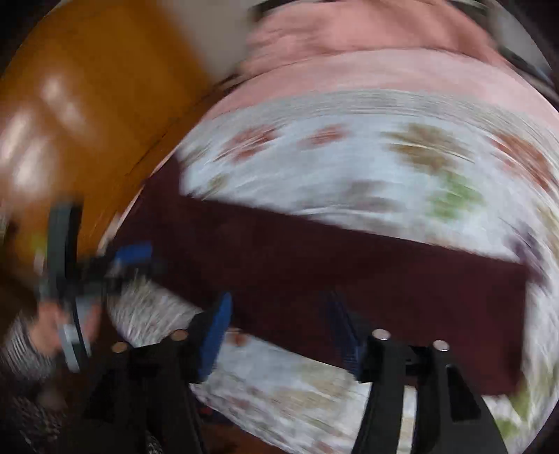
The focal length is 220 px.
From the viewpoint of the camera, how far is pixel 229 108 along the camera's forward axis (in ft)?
2.478

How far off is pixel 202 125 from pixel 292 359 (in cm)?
90.7

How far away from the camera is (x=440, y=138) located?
0.254 meters

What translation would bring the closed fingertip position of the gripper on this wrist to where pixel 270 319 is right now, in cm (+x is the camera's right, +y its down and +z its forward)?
(-1.1, 5.4, 9.7)

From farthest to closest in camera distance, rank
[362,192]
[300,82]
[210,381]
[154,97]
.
1. [154,97]
2. [300,82]
3. [362,192]
4. [210,381]

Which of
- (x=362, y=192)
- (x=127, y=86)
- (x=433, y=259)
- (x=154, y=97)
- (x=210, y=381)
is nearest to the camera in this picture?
(x=433, y=259)

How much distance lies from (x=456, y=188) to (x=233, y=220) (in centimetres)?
33.7

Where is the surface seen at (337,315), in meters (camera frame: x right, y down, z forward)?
(0.028, 0.038, 0.097)

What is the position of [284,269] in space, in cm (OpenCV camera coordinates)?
(0.6, 3.6, 25.4)

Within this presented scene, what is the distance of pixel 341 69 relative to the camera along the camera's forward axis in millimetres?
572

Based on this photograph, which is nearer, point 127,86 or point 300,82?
point 300,82

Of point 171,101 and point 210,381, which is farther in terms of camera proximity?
point 171,101

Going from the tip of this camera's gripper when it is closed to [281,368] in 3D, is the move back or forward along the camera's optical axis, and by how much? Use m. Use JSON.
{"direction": "forward", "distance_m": 0.063}

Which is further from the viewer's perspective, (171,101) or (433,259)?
(171,101)

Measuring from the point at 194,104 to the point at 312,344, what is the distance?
2.298 metres

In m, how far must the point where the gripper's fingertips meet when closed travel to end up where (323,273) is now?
0.112

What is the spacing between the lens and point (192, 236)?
359mm

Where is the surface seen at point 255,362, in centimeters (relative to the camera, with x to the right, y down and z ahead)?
(-2.6, 13.6, 20.7)

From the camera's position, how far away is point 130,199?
142.7cm

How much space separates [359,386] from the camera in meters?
0.153

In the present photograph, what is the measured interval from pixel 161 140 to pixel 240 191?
1716 millimetres

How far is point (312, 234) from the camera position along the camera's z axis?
0.866 ft

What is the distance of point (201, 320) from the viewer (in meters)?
0.089

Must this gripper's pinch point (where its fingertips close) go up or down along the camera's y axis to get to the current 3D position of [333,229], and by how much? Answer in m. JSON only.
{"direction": "up", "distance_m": 0.047}

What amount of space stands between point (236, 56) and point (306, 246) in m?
2.216

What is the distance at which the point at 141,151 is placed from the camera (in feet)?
4.640

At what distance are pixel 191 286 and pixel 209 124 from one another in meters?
0.686
